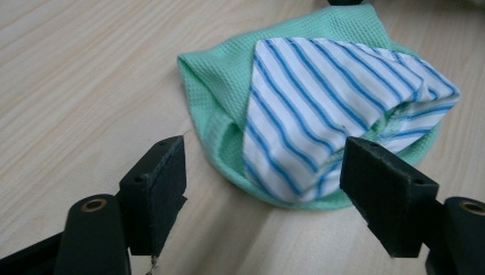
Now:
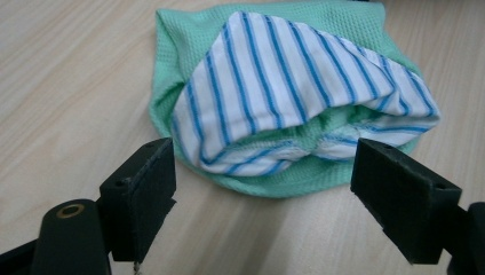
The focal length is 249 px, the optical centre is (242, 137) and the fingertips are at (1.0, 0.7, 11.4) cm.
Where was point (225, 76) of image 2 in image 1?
[277, 106]
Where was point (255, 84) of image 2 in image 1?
[305, 106]
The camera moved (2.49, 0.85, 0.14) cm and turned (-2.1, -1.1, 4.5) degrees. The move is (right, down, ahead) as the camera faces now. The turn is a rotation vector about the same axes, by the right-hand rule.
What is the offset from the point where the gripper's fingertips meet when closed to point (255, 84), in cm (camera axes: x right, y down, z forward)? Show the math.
Match in image 1: (305, 106)
Lens distortion: small
Corrected for the turn = (305, 106) rotated by (2.1, 1.1, -4.5) degrees = (307, 91)
Disparity in x = 307 - 255 = 52 px
Pixels from centre = 307 - 242 = 65 px
Depth = (focal length · move right - pixels from centre · move ahead) / disparity = (249 · 2.49 - 65 · 0.14) / 52 = (620.01 - 9.1) / 52 = 610.91 / 52 = 11.7 cm
Right of the camera = (x - centre x) · depth / focal length = (255 - 242) · 11.7 / 249 = 0.6 cm
Down from the camera = (y - centre y) · depth / focal length = (84 - 137) · 11.7 / 249 = -2.5 cm
Offset = (right, down, depth) - fingertips = (0.6, -2.5, 11.7) - (1.0, 0.7, 11.4) = (-0.4, -3.2, 0.3) cm
Between the fingers? no
